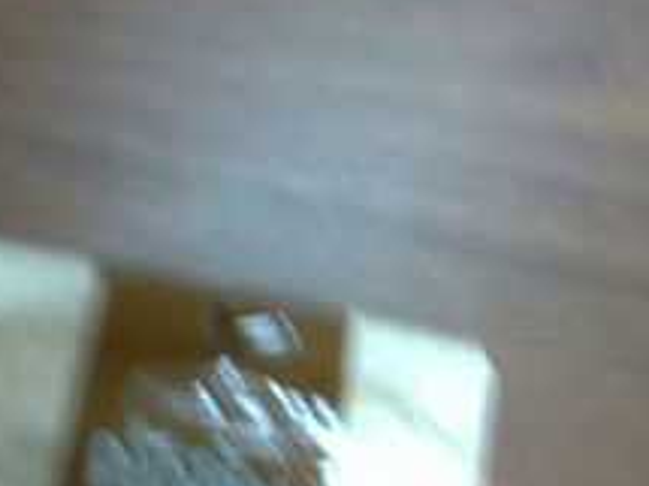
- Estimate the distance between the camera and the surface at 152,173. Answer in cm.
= 25.6
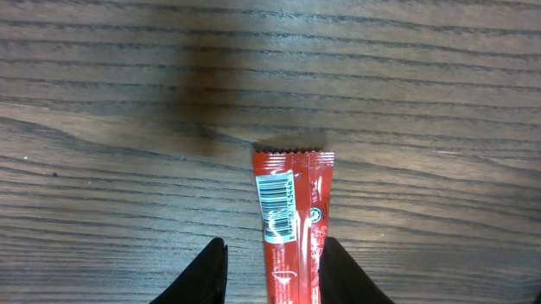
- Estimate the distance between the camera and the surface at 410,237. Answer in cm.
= 14.9
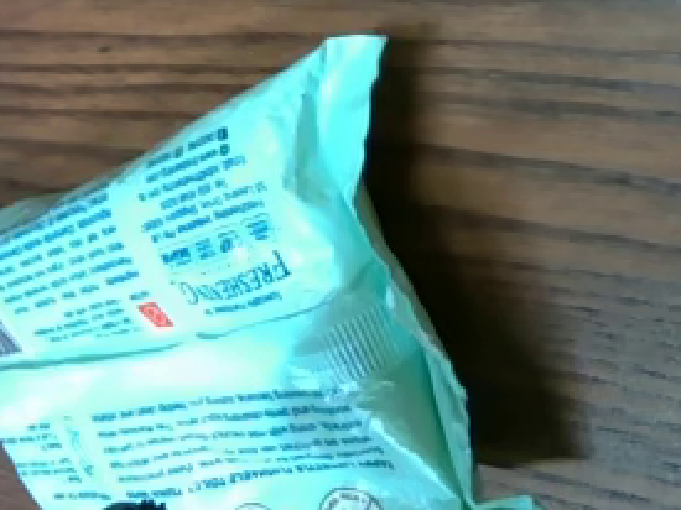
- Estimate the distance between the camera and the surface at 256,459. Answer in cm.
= 13.0
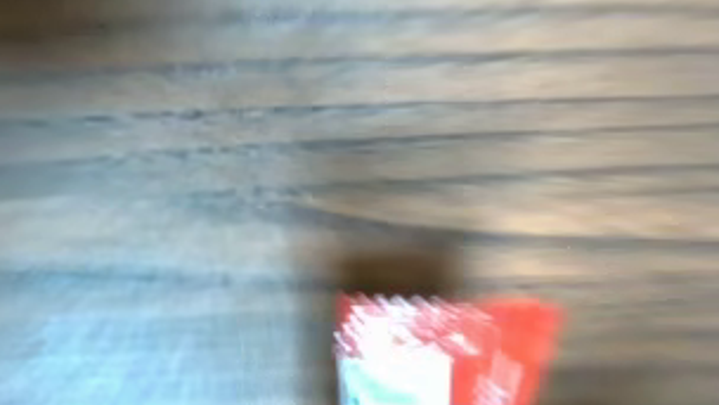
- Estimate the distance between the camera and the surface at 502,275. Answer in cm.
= 14.5
